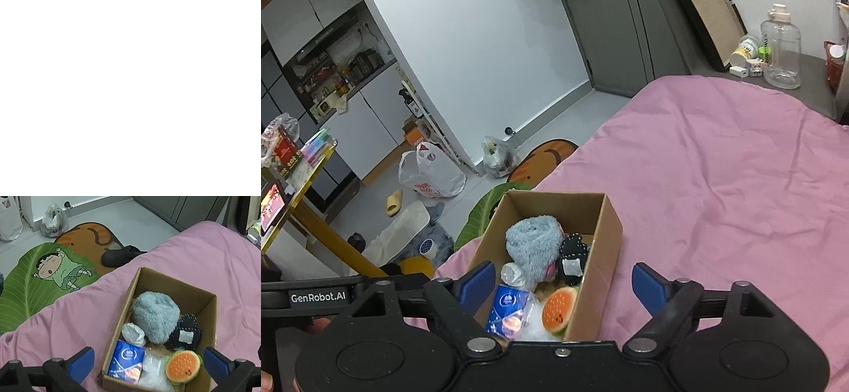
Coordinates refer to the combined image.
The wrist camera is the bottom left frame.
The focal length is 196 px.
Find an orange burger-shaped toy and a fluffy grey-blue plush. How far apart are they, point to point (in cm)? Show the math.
Orange burger-shaped toy: pixel (183, 367), depth ≈ 29.6 cm
Fluffy grey-blue plush: pixel (155, 318), depth ≈ 31.4 cm
Difference across the image ≈ 8.8 cm
Depth difference = 31.4 - 29.6 = 1.8 cm
Distance = sqrt(difference across the image^2 + depth difference^2) = sqrt(8.8^2 + 1.8^2) = 9.0 cm
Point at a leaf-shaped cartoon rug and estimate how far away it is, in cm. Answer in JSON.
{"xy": [47, 277], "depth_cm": 91.0}
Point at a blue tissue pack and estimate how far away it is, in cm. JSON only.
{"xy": [127, 364], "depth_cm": 30.9}
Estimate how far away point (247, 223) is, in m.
0.769
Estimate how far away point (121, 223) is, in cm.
131.9
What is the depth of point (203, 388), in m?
0.262
